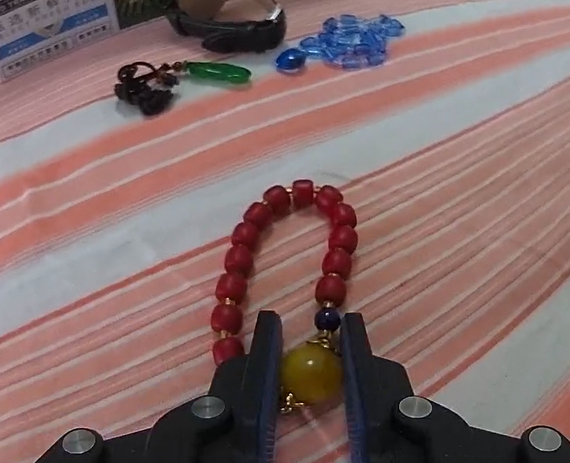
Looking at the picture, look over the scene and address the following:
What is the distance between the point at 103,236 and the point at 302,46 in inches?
5.77

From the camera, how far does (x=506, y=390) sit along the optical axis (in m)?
0.114

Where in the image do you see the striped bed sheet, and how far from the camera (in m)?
(484, 175), 0.167 m

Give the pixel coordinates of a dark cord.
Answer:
(154, 100)

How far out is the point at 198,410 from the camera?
7.4 centimetres

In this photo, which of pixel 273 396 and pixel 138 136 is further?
pixel 138 136

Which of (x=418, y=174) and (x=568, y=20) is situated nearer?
(x=418, y=174)

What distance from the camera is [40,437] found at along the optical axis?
105 mm

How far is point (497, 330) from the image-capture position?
12.7 cm

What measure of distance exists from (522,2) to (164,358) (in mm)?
375

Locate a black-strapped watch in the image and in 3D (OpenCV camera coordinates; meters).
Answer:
(229, 9), at (-0.038, -0.144, 0.250)

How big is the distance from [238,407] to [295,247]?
2.96 inches

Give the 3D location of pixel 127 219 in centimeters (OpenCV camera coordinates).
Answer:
(-5.9, -0.4, 15.3)

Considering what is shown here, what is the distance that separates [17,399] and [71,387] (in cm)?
2.1

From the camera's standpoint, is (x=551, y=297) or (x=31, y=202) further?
(x=31, y=202)

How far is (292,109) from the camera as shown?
0.622ft

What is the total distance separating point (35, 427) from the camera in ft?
0.349

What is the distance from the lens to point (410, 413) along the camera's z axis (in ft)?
0.235

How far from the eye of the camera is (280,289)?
137 mm

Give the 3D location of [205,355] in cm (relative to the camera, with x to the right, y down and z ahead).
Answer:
(-2.4, 3.8, 12.4)
